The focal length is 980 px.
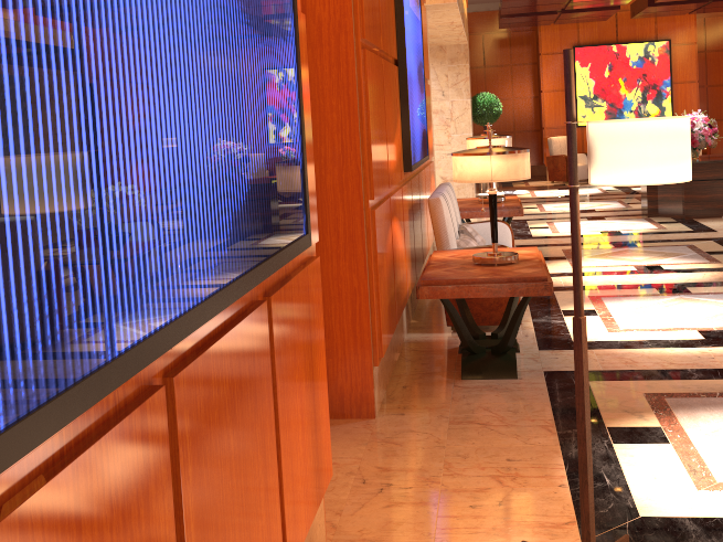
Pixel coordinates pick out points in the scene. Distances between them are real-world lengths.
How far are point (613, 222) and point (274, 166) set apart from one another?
36.4ft

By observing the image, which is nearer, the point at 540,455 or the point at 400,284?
the point at 540,455

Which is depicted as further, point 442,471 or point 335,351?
point 335,351

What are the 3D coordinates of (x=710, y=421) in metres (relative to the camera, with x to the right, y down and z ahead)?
(1.61, 0.69, 4.69)

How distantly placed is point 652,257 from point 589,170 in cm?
706

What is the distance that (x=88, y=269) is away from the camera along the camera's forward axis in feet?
4.14

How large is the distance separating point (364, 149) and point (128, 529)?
345 cm

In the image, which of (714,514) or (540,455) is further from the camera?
(540,455)

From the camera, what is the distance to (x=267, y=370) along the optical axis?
247cm

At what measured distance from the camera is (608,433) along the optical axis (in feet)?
15.1

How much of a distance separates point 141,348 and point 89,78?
15.8 inches

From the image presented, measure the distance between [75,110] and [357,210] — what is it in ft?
11.8

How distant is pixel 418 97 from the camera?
7655mm

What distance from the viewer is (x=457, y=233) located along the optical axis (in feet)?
24.1

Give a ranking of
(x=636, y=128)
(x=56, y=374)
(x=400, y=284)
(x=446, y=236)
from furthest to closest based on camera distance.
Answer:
(x=446, y=236) → (x=400, y=284) → (x=636, y=128) → (x=56, y=374)

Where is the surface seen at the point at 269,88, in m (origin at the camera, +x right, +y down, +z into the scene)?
(-0.22, -0.44, 2.36)

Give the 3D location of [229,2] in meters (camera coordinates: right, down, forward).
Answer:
(-0.28, -0.56, 2.00)

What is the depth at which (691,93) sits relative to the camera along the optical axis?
68.1ft

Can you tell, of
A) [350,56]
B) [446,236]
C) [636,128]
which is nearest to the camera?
[636,128]

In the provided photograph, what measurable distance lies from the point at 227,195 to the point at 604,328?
17.0ft

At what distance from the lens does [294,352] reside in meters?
2.80

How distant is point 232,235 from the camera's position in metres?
1.97

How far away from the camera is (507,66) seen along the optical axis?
916 inches
